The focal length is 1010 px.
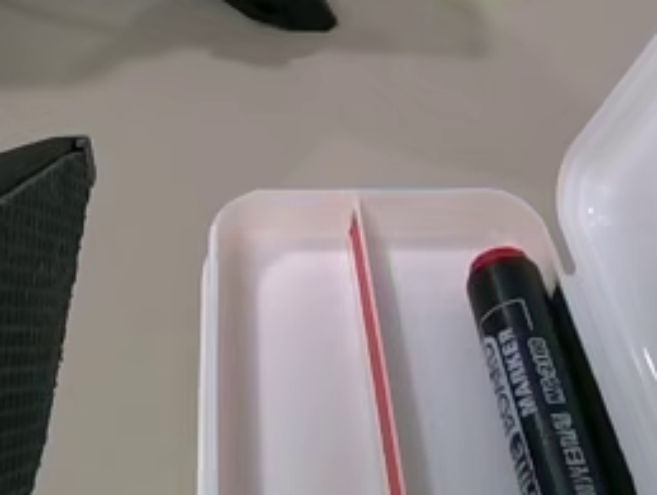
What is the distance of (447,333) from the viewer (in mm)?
257

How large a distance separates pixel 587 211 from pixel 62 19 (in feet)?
0.646

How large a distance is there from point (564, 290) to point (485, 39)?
0.131 m

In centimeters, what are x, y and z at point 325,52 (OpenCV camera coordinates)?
(-0.1, -6.7, 33.7)

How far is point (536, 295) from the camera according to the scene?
242 millimetres

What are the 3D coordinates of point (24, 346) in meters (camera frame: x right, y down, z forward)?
(-0.024, 0.008, 0.082)

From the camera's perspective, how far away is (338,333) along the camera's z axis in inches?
10.07

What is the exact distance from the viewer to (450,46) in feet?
1.122

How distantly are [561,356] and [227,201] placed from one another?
10.4 cm

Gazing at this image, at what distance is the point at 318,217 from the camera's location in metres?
0.268

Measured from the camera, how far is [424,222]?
27.0 cm

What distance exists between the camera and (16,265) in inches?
3.15

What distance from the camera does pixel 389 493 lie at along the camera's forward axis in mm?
227

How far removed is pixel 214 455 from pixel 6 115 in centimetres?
13.8

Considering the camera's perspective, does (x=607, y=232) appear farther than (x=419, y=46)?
No

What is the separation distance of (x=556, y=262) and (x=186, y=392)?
0.100m

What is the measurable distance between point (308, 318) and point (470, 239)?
0.050 metres

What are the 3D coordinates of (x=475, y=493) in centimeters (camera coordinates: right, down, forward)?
(3.3, 5.4, 22.9)

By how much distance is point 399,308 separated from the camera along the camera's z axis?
262mm
